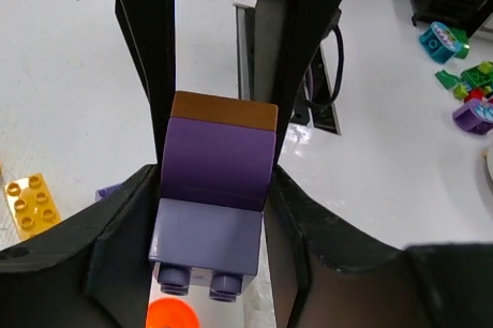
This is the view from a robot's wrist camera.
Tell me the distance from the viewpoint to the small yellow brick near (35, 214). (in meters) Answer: 0.328
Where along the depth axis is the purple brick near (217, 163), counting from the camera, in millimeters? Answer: 123
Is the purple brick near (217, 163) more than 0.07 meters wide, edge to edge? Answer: No.
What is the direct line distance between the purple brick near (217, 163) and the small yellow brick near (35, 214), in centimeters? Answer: 25.8
